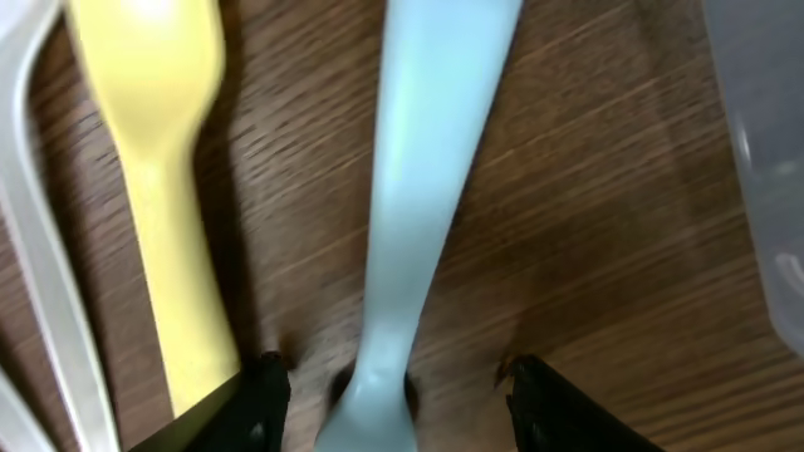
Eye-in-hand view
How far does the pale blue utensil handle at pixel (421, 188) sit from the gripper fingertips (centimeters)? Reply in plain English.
The gap from the gripper tips to the pale blue utensil handle at pixel (421, 188) is around 4 cm.
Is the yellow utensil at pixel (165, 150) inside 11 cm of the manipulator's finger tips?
yes
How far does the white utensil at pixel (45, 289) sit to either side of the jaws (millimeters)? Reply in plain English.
The off-center distance of the white utensil at pixel (45, 289) from the gripper centerline is 80 mm to the left.
